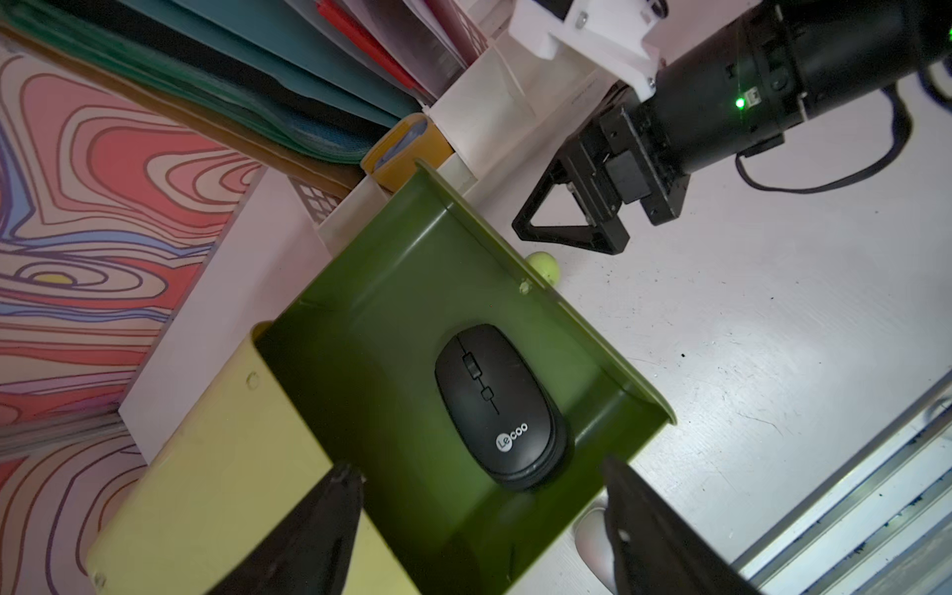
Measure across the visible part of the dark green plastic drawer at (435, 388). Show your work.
Physical size ≈ 20.2 cm
Edges: (320, 275), (570, 521)
Size in the image = √((570 - 320)² + (521 - 275)²) = 351 px
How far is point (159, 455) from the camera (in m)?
0.201
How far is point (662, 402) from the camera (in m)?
0.156
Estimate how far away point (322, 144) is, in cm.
29.2
